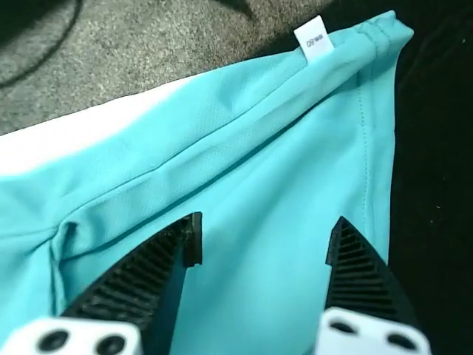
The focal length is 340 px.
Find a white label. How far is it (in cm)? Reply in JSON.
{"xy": [313, 35], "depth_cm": 15.6}
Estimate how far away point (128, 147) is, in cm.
14.7
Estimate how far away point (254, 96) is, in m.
0.151
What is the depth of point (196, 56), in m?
0.158
